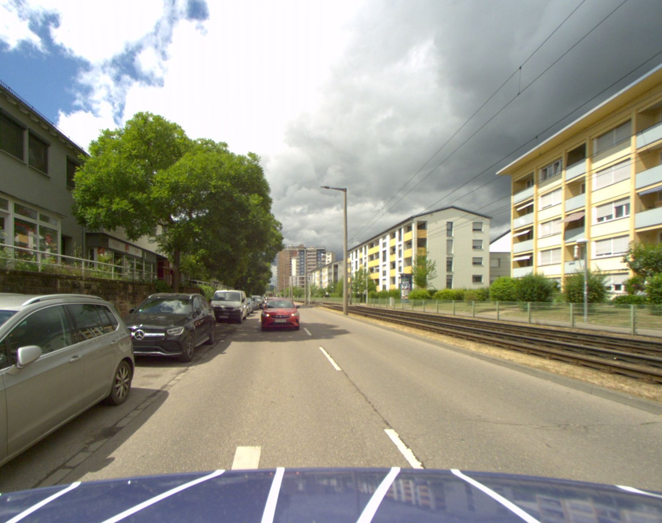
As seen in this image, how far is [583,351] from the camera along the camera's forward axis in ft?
37.4

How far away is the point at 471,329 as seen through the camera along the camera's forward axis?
18.1m

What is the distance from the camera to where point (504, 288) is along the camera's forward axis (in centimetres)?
3316

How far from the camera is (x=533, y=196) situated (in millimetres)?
37584

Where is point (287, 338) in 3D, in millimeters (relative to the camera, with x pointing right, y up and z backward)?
(-1723, -2924, -12706)

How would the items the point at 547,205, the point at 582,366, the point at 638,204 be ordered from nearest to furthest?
1. the point at 582,366
2. the point at 638,204
3. the point at 547,205

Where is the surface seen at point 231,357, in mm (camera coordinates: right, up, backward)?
(-2777, -2624, -8880)

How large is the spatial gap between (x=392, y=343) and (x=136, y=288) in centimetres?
864

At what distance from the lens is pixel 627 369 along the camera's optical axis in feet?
28.9

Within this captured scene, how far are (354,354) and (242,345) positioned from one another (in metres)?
4.00

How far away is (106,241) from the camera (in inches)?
607

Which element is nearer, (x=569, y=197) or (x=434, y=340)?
(x=434, y=340)

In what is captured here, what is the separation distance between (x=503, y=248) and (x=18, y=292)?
6796cm

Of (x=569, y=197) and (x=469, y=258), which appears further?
(x=469, y=258)

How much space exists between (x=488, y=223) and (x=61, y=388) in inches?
2407

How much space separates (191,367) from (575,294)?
20.9 meters

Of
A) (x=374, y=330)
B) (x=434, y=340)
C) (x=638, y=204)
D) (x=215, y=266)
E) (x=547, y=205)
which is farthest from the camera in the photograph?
(x=547, y=205)

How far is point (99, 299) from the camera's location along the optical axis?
8168 mm

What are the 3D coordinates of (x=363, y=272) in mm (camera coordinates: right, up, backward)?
(6133, -2540, -72838)

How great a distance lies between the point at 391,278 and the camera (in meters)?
65.1

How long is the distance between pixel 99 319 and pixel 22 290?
9.46 feet

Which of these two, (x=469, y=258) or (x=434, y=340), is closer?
(x=434, y=340)

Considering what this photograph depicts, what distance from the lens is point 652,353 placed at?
10.1 m
